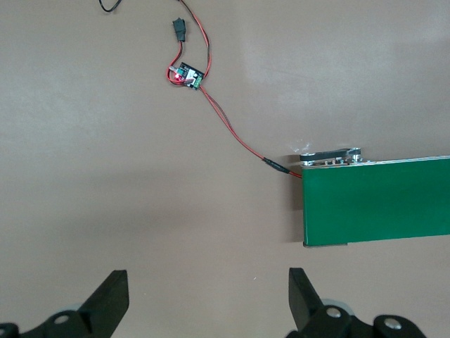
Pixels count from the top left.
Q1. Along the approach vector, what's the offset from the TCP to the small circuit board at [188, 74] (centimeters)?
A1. approximately 37.2cm

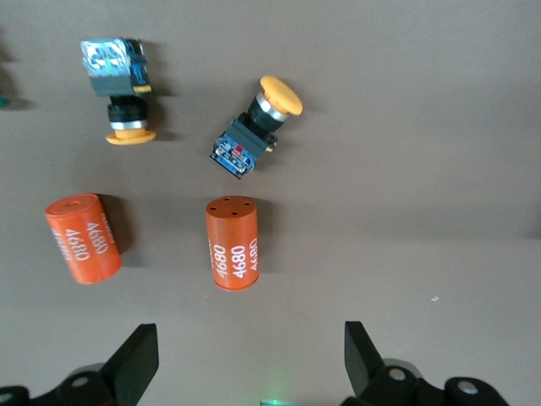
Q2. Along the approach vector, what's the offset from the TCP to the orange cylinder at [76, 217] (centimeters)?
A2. approximately 13.7cm

